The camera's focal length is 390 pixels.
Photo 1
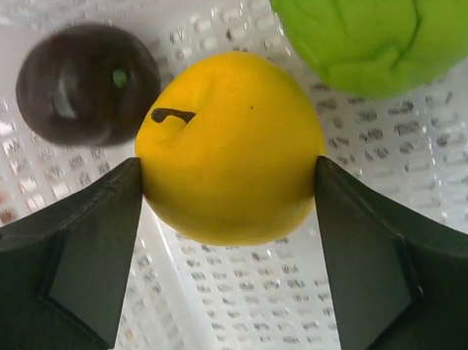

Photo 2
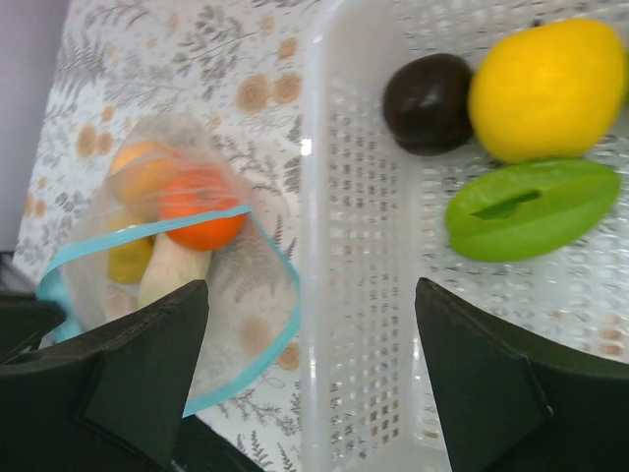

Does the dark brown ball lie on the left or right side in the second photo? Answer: right
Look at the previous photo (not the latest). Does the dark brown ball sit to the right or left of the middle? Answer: left
